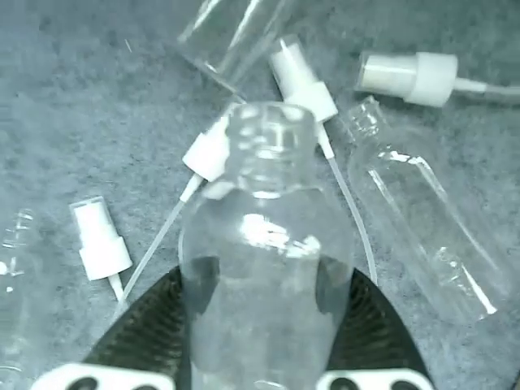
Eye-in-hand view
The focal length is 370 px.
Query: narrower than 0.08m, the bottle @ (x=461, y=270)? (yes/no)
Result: Yes.
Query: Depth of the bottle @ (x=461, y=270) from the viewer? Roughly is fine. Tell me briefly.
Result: The estimated depth of the bottle @ (x=461, y=270) from the camera is 20cm.
